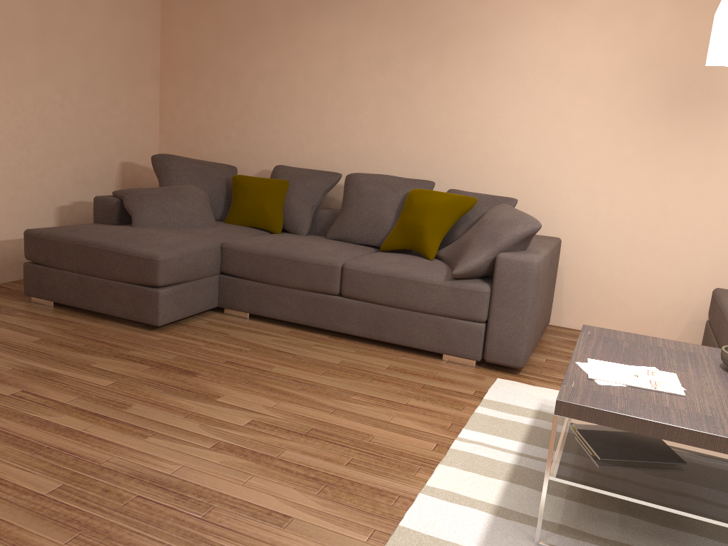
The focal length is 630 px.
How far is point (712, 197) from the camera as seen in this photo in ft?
15.2

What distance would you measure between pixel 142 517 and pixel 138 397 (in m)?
1.07

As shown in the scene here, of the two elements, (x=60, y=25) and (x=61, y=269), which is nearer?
(x=61, y=269)

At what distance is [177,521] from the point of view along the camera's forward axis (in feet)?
7.32

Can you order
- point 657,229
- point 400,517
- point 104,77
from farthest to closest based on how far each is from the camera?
1. point 104,77
2. point 657,229
3. point 400,517

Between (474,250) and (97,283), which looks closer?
(474,250)

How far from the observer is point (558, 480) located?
2.20 meters

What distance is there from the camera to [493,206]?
457 centimetres

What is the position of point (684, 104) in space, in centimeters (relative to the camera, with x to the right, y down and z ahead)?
(234, -123, 460)

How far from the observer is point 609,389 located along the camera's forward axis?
227cm

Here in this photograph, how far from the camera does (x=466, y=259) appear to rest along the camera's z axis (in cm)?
396

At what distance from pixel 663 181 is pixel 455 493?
10.8 ft

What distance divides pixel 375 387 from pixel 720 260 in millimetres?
2887

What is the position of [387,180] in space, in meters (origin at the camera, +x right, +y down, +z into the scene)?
(0.19, -0.75, 5.07)

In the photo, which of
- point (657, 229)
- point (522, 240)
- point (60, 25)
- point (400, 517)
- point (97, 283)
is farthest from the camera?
point (60, 25)

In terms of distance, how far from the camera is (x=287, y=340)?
169 inches

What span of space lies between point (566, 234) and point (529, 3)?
72.0 inches

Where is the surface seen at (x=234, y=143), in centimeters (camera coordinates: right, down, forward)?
(-127, -127, 618)

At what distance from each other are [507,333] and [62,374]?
2.58m

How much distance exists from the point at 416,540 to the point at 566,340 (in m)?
2.96

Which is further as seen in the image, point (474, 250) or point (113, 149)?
point (113, 149)

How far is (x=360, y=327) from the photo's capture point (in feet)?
14.1

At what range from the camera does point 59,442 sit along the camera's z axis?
2.70m
